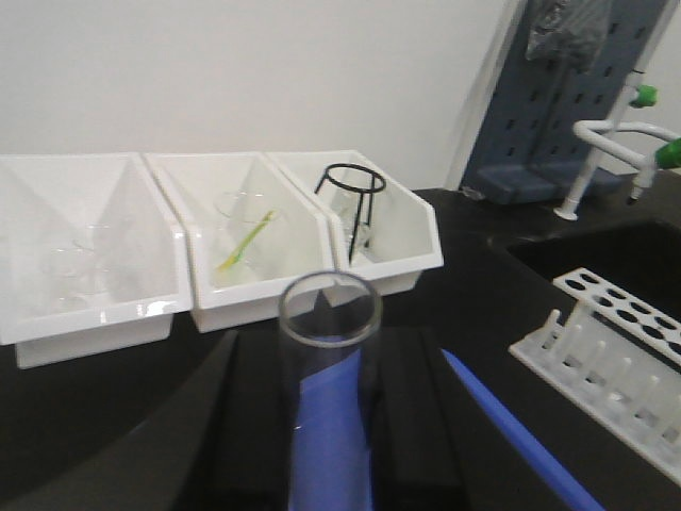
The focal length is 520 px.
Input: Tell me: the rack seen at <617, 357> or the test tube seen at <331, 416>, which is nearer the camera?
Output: The test tube.
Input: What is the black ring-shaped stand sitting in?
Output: It is sitting in the rightmost white bin.
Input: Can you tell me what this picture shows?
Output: It shows a black lab-style bench with white bins along the back, a white slotted rack and pipes with green ends on the right, and a clear tube in the foreground.
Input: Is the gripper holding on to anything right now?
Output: Yes, it appears to be holding a clear, round-rimmed tube that looks blue inside.
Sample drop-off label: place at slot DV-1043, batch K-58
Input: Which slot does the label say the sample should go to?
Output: The label says it should go to slot DV-1043.
